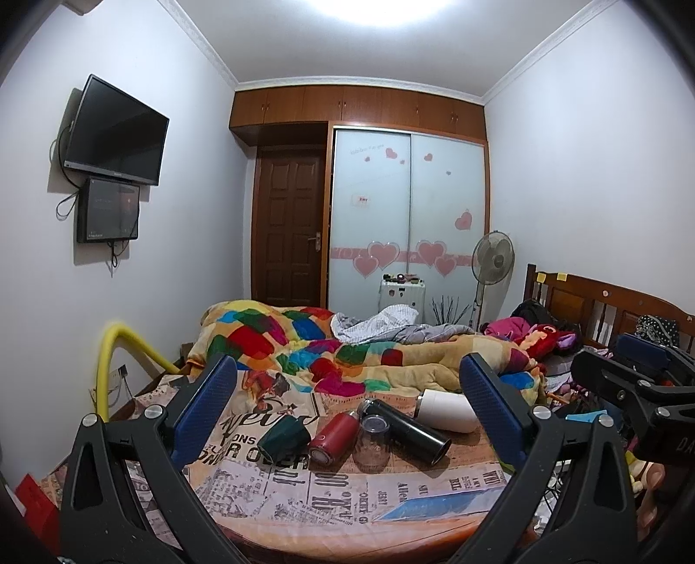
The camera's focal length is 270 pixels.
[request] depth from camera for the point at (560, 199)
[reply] 125.5 centimetres from the camera.
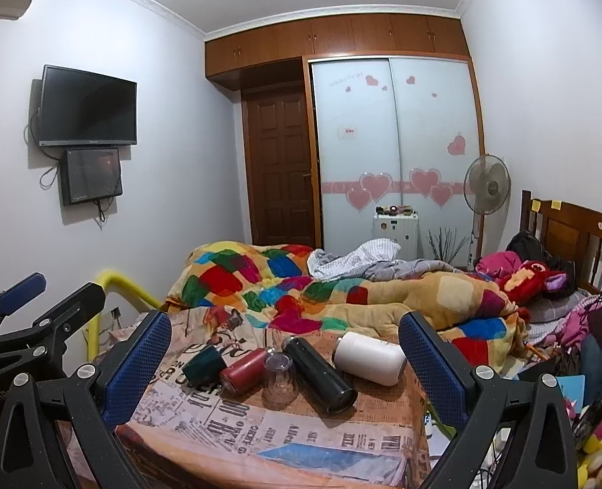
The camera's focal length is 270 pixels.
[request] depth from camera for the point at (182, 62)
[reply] 185.9 centimetres from the camera.
